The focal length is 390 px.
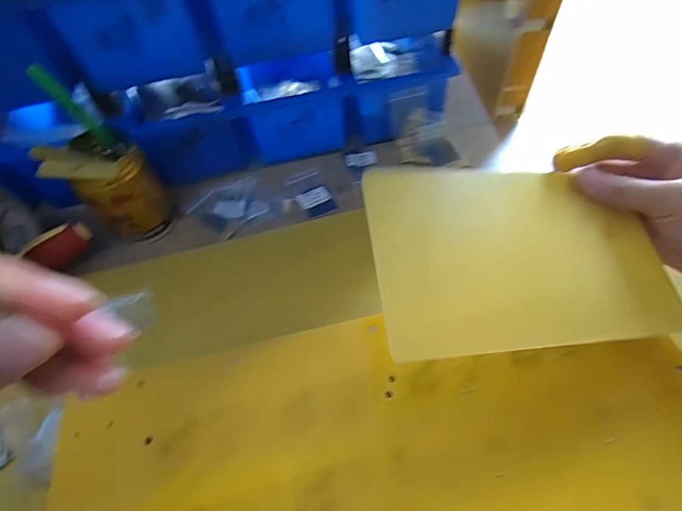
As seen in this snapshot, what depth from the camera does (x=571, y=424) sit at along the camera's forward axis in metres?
0.230

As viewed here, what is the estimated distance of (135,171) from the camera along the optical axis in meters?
0.350

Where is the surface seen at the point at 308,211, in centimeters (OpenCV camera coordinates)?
(-3.3, -4.5, 40.2)

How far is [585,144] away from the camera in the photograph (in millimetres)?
256

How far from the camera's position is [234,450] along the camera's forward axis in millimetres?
225

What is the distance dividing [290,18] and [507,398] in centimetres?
33.5

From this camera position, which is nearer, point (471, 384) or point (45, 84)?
point (471, 384)

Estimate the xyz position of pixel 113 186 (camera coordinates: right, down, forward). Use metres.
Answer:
(-0.191, -0.058, 0.338)

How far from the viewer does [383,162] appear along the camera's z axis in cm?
43.3

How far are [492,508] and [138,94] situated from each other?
0.468 metres

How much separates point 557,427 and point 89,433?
28.0 cm

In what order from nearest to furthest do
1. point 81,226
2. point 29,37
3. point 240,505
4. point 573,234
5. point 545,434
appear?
point 240,505 → point 545,434 → point 573,234 → point 29,37 → point 81,226

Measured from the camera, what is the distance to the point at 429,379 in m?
0.248

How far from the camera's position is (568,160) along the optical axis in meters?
0.256

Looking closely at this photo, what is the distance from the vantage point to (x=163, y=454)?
0.227 m

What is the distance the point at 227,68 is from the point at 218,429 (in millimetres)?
313

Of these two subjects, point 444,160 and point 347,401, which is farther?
point 444,160

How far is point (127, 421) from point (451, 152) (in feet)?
1.249

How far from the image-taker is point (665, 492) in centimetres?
21.0

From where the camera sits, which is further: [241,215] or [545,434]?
[241,215]

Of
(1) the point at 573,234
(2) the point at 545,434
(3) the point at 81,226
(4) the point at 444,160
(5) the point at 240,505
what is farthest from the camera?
(4) the point at 444,160

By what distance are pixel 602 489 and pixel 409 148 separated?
0.342 m

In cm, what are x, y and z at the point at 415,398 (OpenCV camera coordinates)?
(4.7, 8.9, 24.0)
